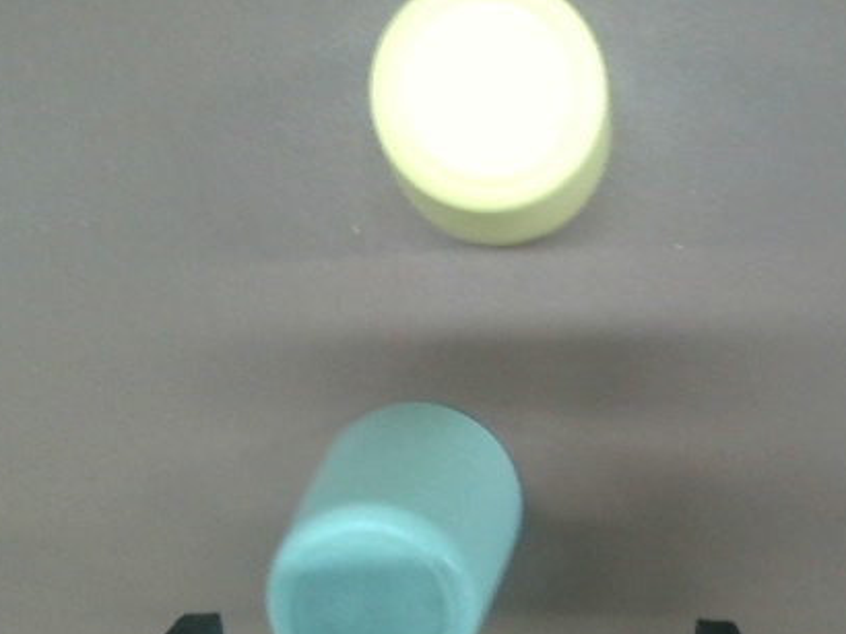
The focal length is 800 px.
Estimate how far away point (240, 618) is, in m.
0.295
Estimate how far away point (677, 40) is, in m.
0.262
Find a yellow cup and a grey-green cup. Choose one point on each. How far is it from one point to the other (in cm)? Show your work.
Yellow cup: pixel (492, 102), depth ~ 18.7 cm
Grey-green cup: pixel (395, 558), depth ~ 20.3 cm
Offset in the image plane ~ 11.4 cm
Depth offset = 20.3 - 18.7 = 1.6 cm
Straight-line distance = sqrt(offset in the image plane**2 + depth offset**2) = sqrt(11.4**2 + 1.6**2) = 11.5 cm
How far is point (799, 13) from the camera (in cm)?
26.0
